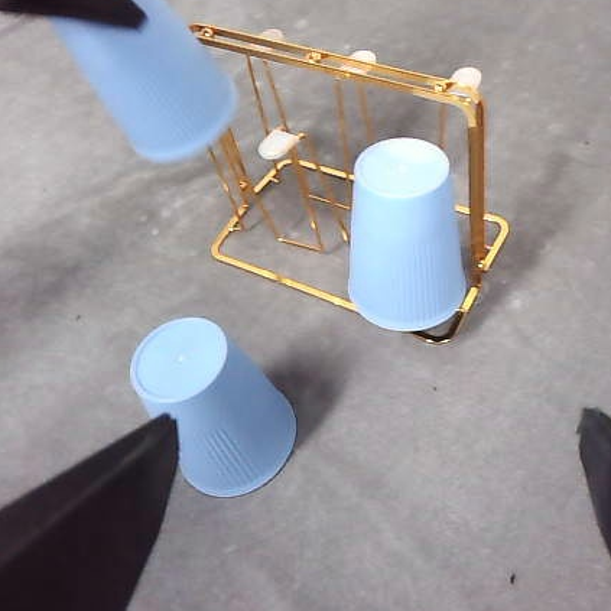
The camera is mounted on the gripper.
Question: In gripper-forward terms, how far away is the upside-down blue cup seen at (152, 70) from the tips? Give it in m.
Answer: 0.278

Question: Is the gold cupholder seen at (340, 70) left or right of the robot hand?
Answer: left

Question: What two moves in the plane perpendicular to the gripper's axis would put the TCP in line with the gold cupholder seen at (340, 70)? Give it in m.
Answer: left by 0.024 / up by 0.045

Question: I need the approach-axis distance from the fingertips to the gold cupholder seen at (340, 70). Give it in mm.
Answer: 319

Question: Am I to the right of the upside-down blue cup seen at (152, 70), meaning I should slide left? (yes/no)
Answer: Yes.

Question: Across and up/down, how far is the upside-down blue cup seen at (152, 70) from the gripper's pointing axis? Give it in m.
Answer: left by 0.127 / up by 0.048

